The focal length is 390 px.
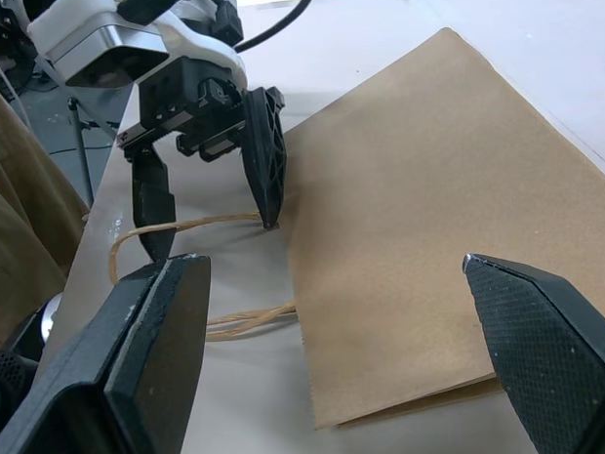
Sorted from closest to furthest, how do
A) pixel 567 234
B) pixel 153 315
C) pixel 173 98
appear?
pixel 153 315 < pixel 567 234 < pixel 173 98

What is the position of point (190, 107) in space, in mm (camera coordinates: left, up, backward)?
(56, 59, -190)

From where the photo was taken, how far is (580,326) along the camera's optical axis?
0.211 ft

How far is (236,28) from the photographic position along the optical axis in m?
0.234

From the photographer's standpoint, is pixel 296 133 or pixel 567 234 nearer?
pixel 567 234

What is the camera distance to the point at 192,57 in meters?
0.189

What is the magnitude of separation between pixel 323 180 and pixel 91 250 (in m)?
0.148

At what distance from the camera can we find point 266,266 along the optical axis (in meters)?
0.201

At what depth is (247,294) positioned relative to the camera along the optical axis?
0.618 feet

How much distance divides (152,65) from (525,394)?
17.9cm

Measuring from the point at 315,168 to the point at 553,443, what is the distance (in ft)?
0.566

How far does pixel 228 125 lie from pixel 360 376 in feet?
0.476

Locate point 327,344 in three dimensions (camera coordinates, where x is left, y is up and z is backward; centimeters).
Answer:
(-1.0, -4.6, -15.1)

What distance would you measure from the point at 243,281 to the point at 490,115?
139 millimetres

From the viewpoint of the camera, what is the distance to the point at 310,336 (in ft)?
0.519

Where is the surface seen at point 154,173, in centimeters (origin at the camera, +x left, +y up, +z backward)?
(8.6, 3.1, -22.2)

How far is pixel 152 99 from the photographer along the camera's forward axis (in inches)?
7.67

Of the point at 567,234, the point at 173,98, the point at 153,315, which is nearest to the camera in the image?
the point at 153,315

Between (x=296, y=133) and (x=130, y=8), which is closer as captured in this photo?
(x=130, y=8)

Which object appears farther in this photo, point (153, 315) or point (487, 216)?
point (487, 216)

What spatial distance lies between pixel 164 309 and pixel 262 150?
132 millimetres

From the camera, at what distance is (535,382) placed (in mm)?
73

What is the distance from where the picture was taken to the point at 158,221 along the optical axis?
211mm
